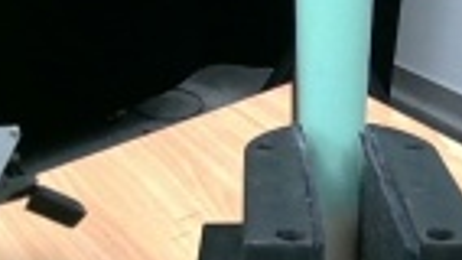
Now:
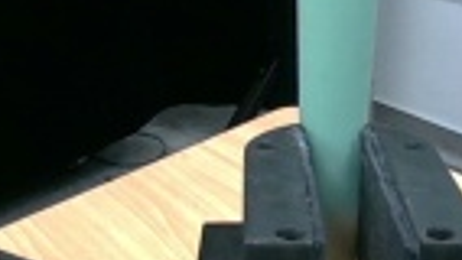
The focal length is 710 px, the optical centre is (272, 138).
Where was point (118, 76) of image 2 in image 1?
[161, 33]
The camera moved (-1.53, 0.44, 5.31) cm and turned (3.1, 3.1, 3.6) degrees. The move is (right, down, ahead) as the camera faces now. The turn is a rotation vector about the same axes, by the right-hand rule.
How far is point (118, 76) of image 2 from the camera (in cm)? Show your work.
In image 1: (161, 33)
Lens distortion: small
Without the rotation = (161, 33) rotated by (-3.1, -3.1, -3.6) degrees = (117, 79)
Shift in y = 79 - 76 = 3 px, too small to triangulate
Depth ~ 155.8 cm
